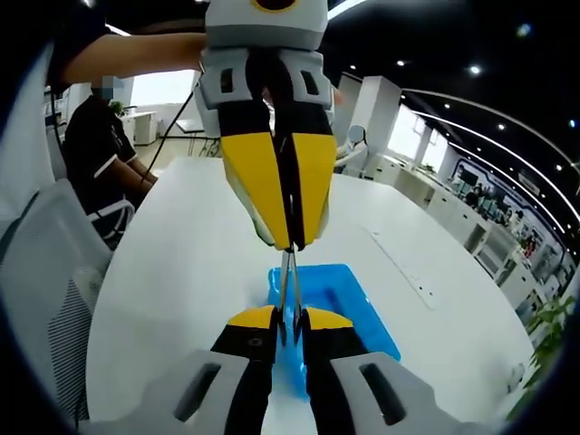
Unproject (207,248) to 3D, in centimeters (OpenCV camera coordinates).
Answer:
(-14.2, 4.5, 30.2)

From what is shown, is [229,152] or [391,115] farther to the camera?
[391,115]

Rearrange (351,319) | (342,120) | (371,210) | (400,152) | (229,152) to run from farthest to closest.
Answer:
(400,152), (342,120), (371,210), (351,319), (229,152)

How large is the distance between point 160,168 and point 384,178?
3.631 m

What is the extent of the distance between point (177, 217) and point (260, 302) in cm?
24.5

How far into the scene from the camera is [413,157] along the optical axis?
4.693 m

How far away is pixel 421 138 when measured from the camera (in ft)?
14.541

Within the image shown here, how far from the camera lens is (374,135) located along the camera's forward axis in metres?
3.682

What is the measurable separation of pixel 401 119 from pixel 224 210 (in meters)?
5.489

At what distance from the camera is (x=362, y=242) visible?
43.9cm

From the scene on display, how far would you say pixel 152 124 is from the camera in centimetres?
284.8

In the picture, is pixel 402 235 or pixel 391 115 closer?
pixel 402 235

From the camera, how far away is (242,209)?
1.417ft

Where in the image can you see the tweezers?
(285, 280)

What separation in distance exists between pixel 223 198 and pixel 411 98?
17.658 ft

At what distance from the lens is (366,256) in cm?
39.6

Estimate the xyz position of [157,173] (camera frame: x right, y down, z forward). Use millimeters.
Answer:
(-1761, -636, 2013)

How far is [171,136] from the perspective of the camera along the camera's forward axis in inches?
137.18
